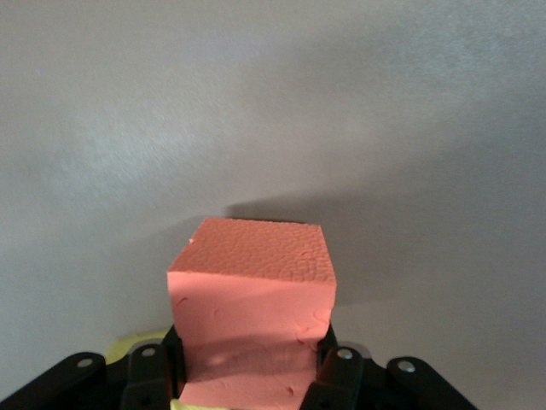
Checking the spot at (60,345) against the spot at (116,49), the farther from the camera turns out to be the spot at (60,345).
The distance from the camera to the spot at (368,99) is one hundred sixty-six millimetres.
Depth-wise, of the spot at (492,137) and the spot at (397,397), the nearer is the spot at (397,397).
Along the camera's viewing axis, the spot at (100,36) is one hundred sixty-five millimetres out.
